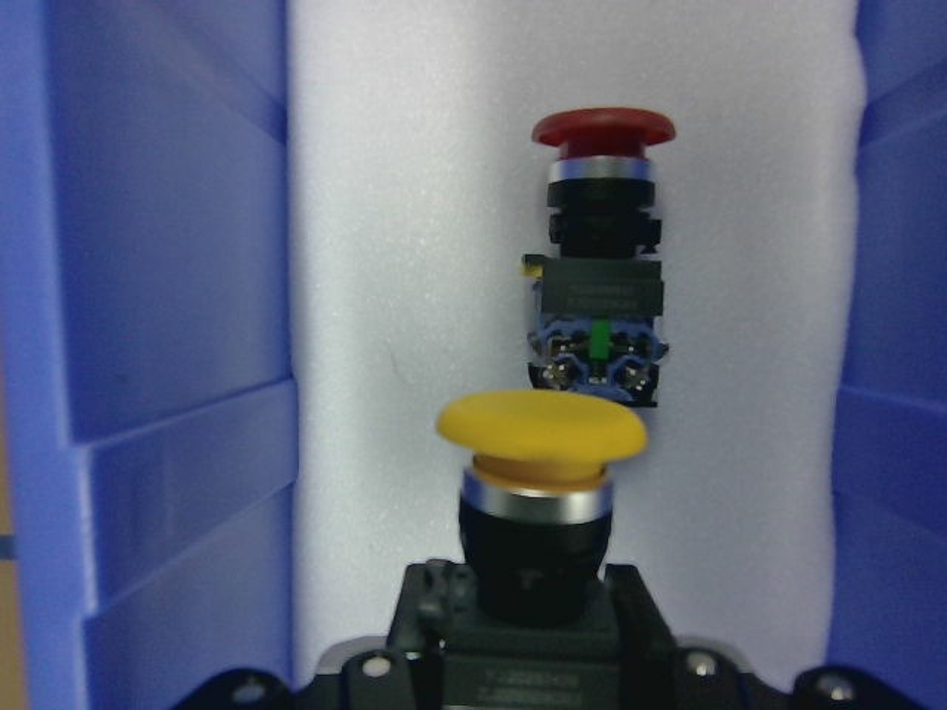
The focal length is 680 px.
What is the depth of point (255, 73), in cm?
19.8
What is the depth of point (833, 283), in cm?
21.5
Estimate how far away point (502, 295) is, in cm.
22.0
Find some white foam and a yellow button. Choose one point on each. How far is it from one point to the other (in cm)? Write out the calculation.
White foam: at (422, 95), depth ≈ 21.5 cm
Yellow button: at (570, 432), depth ≈ 12.9 cm
Difference across the image ≈ 10.2 cm
Depth difference = 21.5 − 12.9 = 8.6 cm
Distance = √(difference across the image² + depth difference²) = √(10.2² + 8.6²) = 13.3 cm
